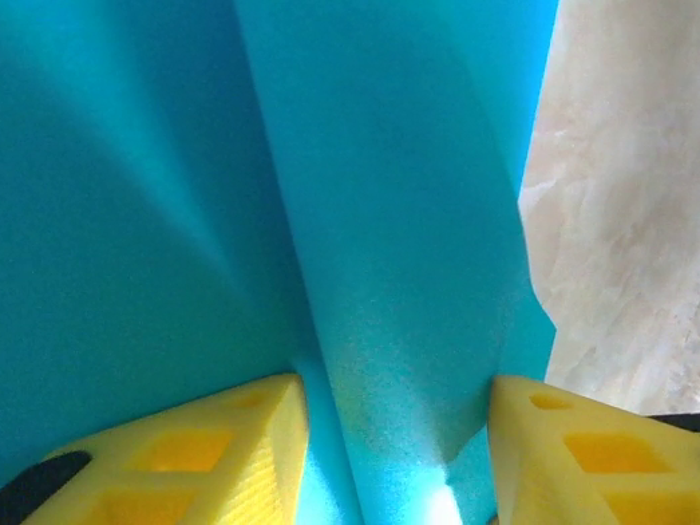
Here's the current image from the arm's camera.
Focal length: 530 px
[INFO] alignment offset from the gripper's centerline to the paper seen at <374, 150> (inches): left 0.1; up 1.8
